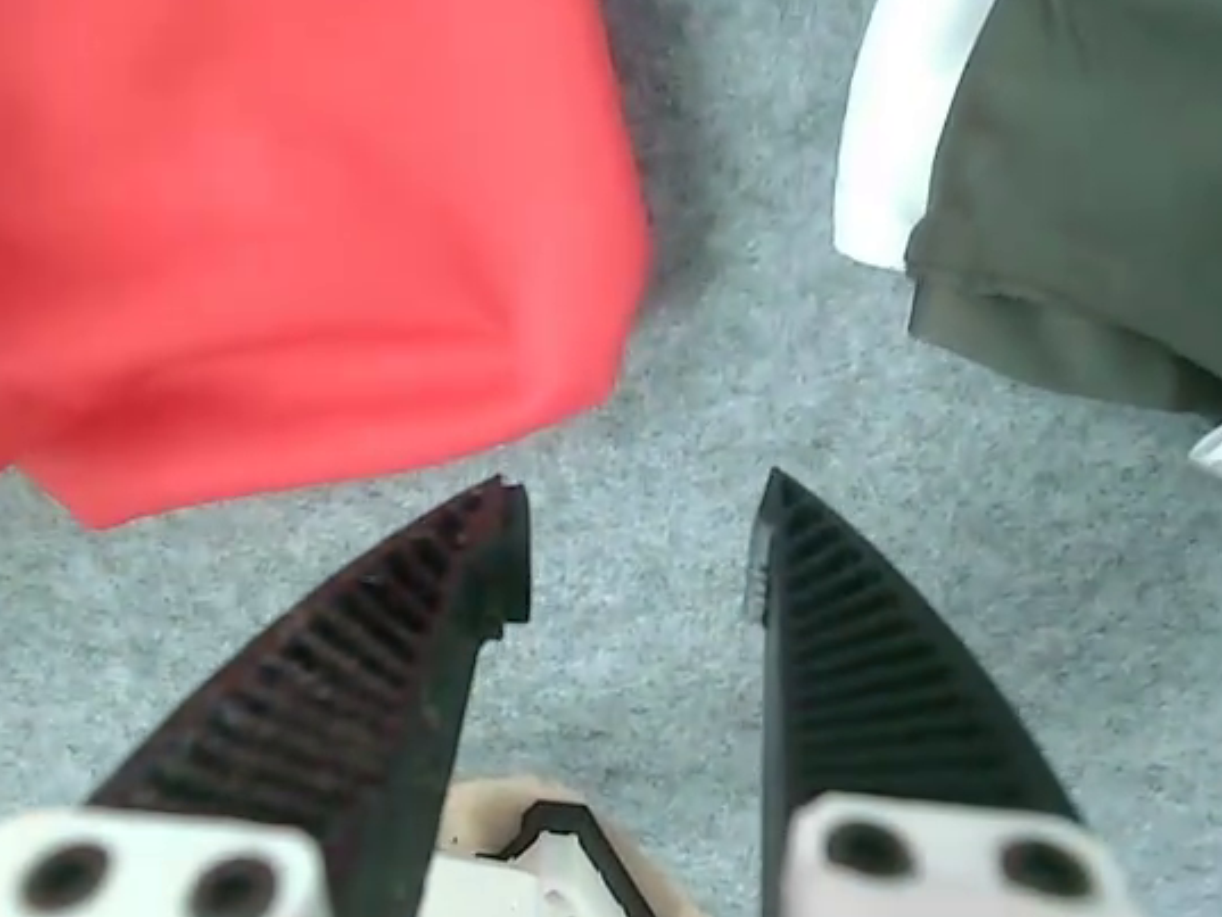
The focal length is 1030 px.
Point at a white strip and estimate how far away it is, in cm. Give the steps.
Position in the image: (927, 46)
Edge pixels: (872, 14), (969, 53)
Apparent span = √((969 - 872)² + (53 - 14)²) = 105 px
Actual span ≈ 1.7 cm
Depth = focal length · actual span / apparent span = 1030 · 1.7 / 105 = 16.7 cm
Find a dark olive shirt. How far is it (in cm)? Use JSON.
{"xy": [1145, 114], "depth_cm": 15.2}
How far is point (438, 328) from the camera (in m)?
0.203
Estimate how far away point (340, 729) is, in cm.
9.1
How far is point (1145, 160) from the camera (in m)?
0.153
